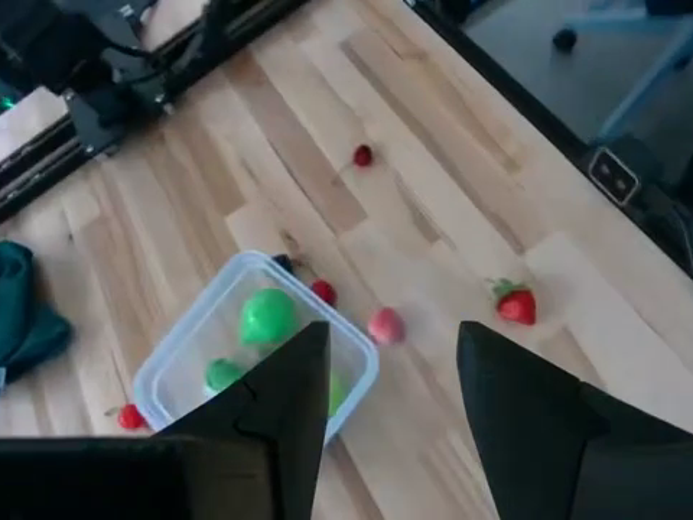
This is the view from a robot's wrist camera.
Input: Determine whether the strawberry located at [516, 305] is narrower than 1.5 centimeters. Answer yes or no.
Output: No.
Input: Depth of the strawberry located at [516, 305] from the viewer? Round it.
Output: 0.39 meters.
